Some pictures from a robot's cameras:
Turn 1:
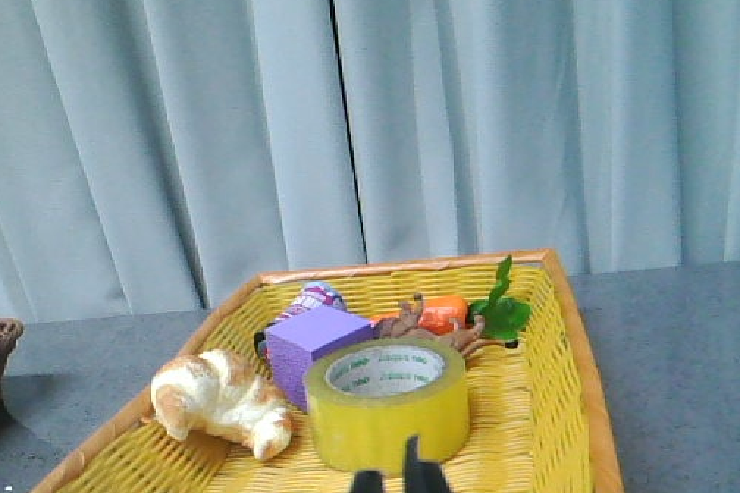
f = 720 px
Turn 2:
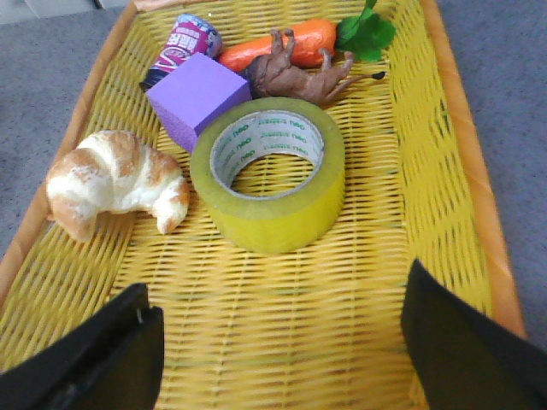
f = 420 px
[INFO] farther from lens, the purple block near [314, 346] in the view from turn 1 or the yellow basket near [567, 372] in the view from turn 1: the purple block
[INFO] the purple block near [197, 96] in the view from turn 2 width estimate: 7.1 cm
